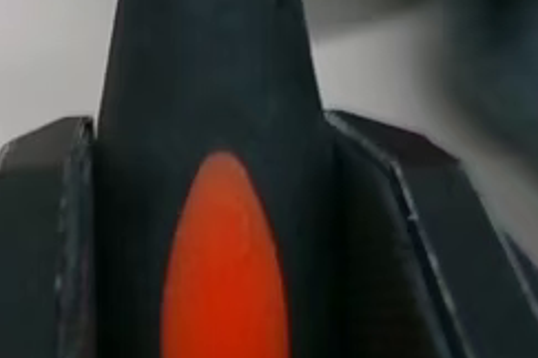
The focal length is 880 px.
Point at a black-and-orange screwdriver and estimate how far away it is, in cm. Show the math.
Pixel: (218, 219)
Endpoints: (95, 165), (334, 163)
Apparent size = sqrt((334 - 95)^2 + (165 - 163)^2) = 239 px
Real size ≈ 2.1 cm
Distance from the camera = focal length * real size / apparent size = 880 * 2.1 / 239 = 7.7 cm
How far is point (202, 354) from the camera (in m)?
0.07
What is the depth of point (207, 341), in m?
0.07
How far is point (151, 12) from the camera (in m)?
0.08
